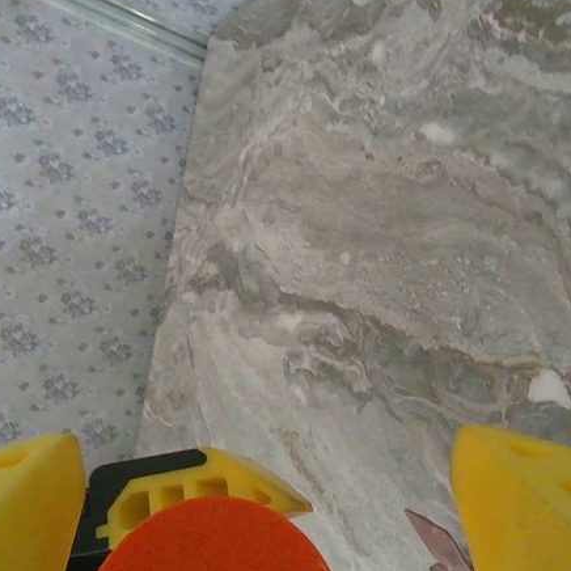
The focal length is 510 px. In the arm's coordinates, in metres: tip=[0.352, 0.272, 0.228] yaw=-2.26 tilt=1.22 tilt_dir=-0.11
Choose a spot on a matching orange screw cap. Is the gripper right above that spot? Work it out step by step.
Matching orange screw cap: pixel (214, 542)
Where the gripper would land: right of the image
Error right in the image ≈ -0.014 m
Error up in the image ≈ -0.014 m
Image right, in the arm's axes = (cos(yaw), sin(yaw)) = (cos(-2.26), sin(-2.26)) = (-0.636, -0.772)
Image up, in the arm's axes = (-sin(yaw), cos(yaw)) = (0.772, -0.636)
Move = error right × image right + error up × image up = -0.014 × (-0.636, -0.772) + (-0.014) × (0.772, -0.636) = (-0.002, 0.020) m
New position = tip + move = (0.352, 0.272) + (-0.002, 0.020) = (0.350, 0.292) m
Distance to move = √((-0.002)² + 0.020²) = 0.02010 m
Lined up (within 0.02 m)? 0.02010 ≥ 0.02, so no
